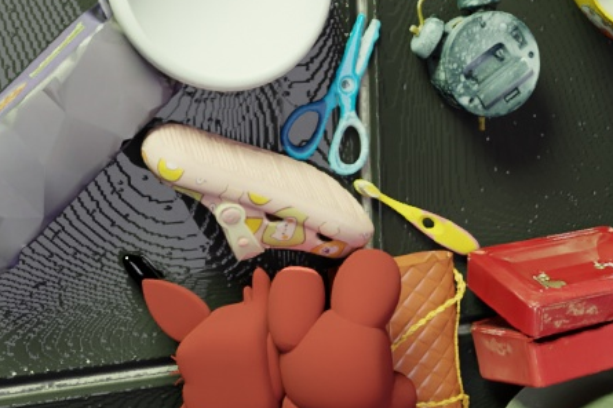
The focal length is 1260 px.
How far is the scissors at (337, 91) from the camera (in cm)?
104.3
